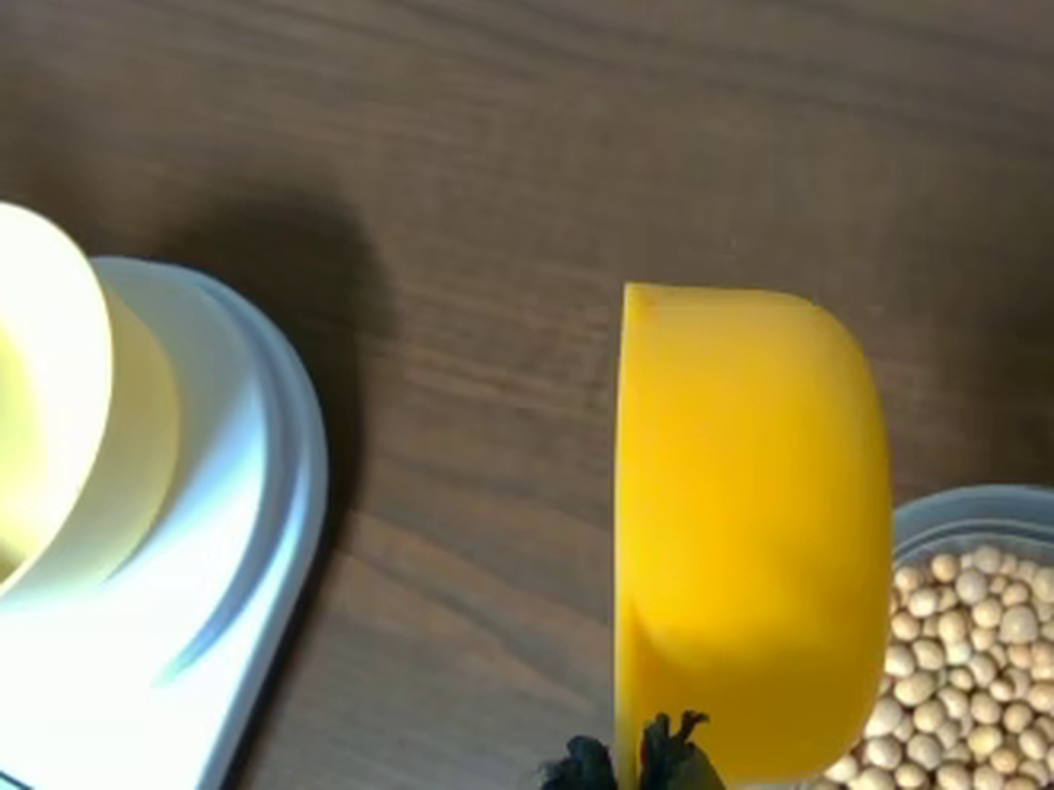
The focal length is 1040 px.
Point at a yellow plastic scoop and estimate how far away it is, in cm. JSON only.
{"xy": [753, 466], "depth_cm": 11.3}
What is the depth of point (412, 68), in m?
0.36
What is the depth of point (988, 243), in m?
0.29
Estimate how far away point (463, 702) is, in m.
0.30
